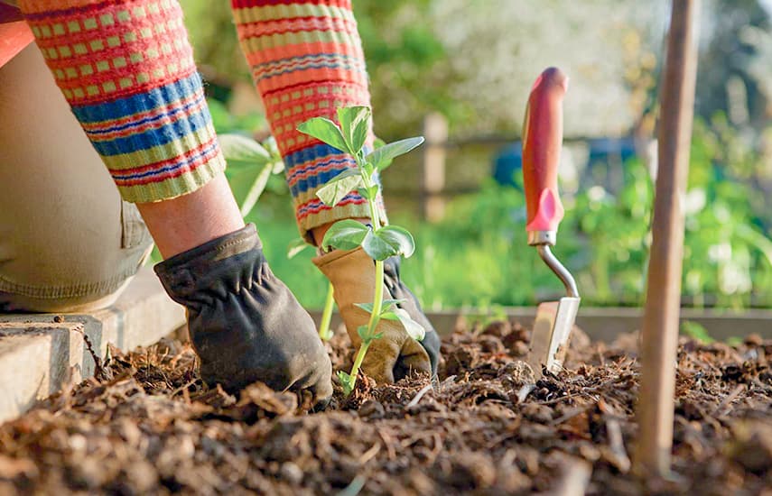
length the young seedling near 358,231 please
20.9 centimetres.
